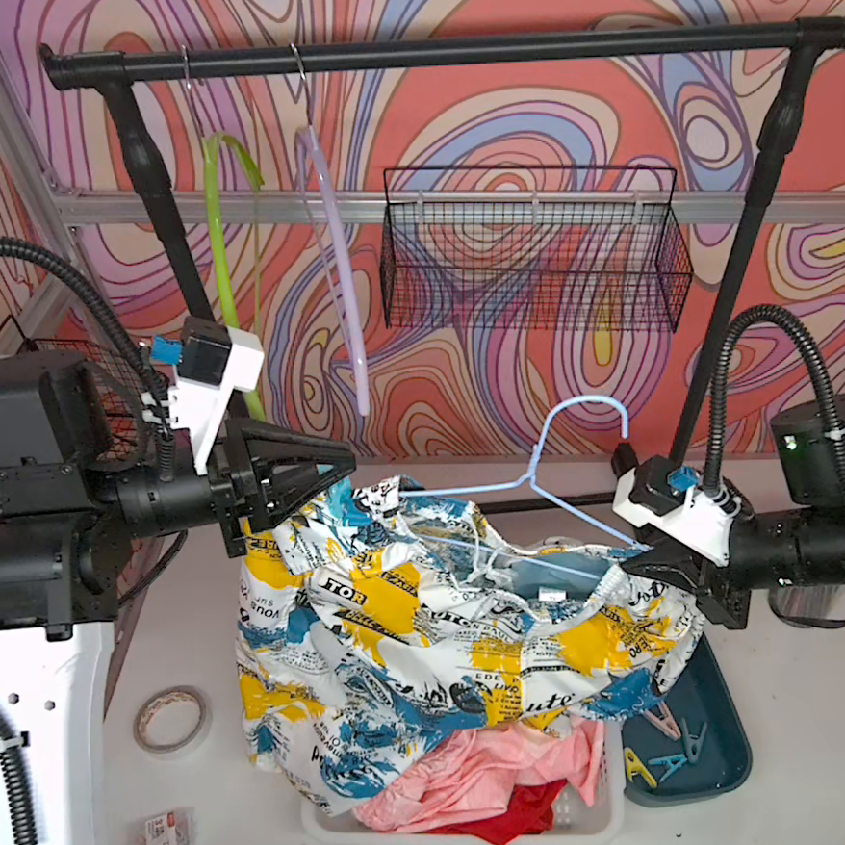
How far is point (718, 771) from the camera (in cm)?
87.3
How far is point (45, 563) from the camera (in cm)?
38.0
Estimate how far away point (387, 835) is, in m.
0.74
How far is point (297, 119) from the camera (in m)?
0.86
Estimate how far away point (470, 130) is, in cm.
86.8
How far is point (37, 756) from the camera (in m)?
0.37
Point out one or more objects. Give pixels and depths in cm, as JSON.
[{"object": "teal grey clothespin", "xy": [692, 742], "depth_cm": 89.0}, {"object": "red shorts", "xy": [531, 809], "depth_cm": 77.4}, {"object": "yellow clothespin", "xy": [633, 766], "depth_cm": 87.1}, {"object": "paperclip box", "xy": [168, 832], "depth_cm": 81.4}]
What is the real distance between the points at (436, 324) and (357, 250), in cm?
16.4
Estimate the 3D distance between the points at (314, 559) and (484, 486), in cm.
14.6
